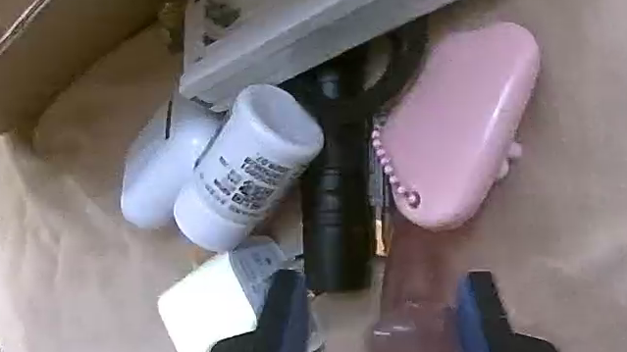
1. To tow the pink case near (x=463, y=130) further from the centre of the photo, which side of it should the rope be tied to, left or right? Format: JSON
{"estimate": "right"}
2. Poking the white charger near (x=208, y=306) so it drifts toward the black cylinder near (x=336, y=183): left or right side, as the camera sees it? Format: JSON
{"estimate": "left"}
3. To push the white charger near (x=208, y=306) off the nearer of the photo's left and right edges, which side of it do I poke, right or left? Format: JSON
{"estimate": "right"}
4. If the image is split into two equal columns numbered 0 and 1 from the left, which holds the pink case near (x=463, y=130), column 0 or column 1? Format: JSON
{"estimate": "column 1"}
